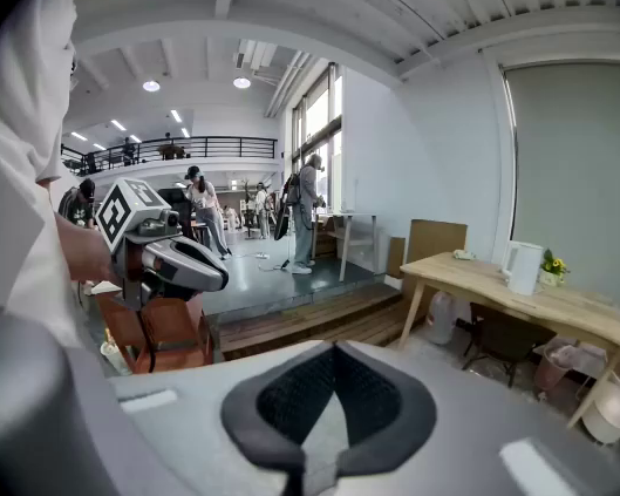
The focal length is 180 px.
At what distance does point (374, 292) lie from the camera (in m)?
1.83

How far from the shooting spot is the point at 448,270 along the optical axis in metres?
0.89

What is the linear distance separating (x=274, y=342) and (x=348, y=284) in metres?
1.00

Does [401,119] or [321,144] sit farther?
[321,144]

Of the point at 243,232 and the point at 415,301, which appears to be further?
the point at 243,232

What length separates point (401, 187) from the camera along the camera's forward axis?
1.85 m

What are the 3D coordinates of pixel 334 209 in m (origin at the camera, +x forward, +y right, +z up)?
(3.739, 0.519, 0.836)

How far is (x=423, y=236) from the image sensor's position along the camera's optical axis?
1.62 m

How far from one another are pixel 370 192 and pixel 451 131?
128.2cm

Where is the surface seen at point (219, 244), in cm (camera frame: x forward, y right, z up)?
(304.9, -160.8, 6.7)

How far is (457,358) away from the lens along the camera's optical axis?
37.49 inches

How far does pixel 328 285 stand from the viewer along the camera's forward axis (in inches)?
72.63

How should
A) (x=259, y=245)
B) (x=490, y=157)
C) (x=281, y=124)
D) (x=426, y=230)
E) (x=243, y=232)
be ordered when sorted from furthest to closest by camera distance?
(x=281, y=124) > (x=243, y=232) > (x=259, y=245) > (x=426, y=230) > (x=490, y=157)

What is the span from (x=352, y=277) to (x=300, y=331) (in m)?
1.01

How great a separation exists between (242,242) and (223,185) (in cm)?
307.6

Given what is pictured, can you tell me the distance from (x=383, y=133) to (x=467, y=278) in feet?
6.84

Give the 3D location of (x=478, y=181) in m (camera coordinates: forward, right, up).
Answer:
(1.062, 1.413, 0.594)

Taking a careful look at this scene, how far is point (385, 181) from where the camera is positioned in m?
2.07

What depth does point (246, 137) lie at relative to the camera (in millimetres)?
6058

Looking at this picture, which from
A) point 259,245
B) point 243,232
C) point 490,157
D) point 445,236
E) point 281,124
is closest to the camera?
point 490,157

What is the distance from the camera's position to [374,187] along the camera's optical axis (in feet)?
7.42

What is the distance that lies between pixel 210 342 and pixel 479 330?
1.88 meters

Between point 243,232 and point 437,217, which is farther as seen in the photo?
point 243,232
